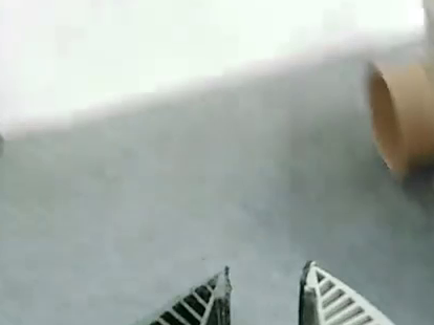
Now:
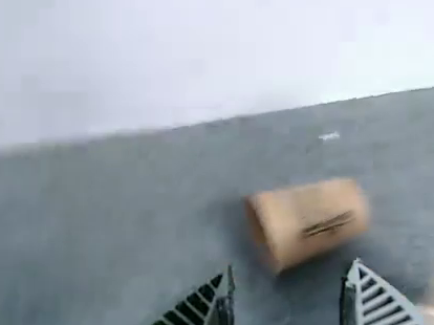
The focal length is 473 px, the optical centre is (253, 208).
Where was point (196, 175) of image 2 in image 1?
[310, 93]
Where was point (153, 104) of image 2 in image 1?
[266, 30]
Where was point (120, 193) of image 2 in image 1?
[229, 115]
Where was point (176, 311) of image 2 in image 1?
on the gripper
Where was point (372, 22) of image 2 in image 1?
out of view
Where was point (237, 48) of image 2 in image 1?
out of view
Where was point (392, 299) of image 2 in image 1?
on the gripper
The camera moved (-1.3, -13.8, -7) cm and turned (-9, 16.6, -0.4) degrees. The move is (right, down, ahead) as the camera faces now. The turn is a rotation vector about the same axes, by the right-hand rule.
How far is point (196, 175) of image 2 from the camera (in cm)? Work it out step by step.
Match in image 1: (310, 93)
Lens distortion: small
Corrected for the turn = (310, 93) rotated by (9, -16.6, 0.4) degrees = (172, 9)
Parallax in y = 9 - 175 = -166 px
Pixels from centre = 9 - 208 = -199 px
Depth = (focal length * move down - pixels from centre * move ahead) / parallax = (473 * (-13.8) - (-199) * (-7)) / (-166) = (-6527.4 - 1393) / (-166) = -7920.4 / (-166) = 47.7 cm
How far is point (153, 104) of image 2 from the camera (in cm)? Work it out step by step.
Match in image 1: (266, 30)
Lens distortion: small
Corrected for the turn = (266, 30) rotated by (9, -16.6, 0.4) degrees = (123, -70)
Parallax in y = -70 - 104 = -174 px
Pixels from centre = -70 - 208 = -278 px
Depth = (focal length * move down - pixels from centre * move ahead) / parallax = (473 * (-13.8) - (-278) * (-7)) / (-174) = (-6527.4 - 1946) / (-174) = -8473.4 / (-174) = 48.7 cm
